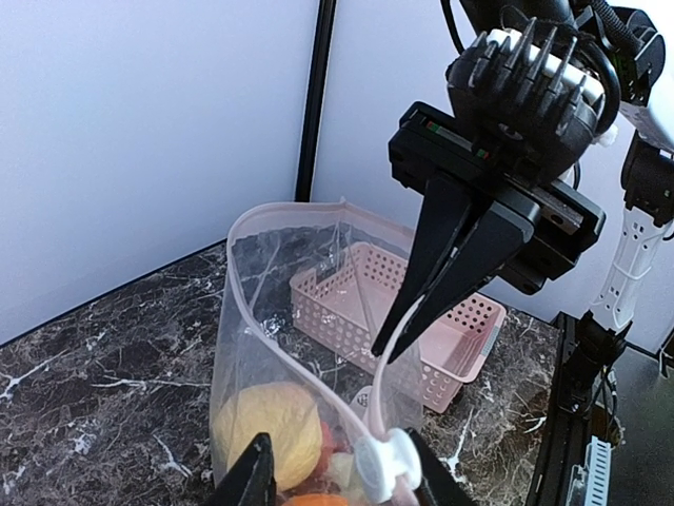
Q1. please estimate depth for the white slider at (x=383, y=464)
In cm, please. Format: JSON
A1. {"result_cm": 6.6}

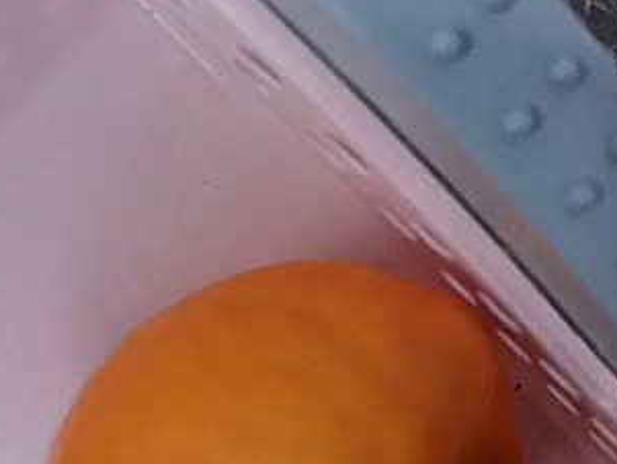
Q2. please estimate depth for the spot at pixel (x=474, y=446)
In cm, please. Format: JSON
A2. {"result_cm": 9.2}

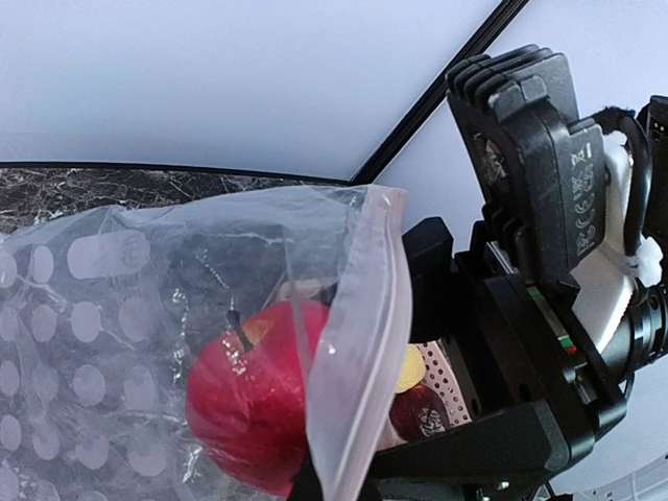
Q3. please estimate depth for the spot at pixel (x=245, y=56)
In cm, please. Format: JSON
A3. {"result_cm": 45.7}

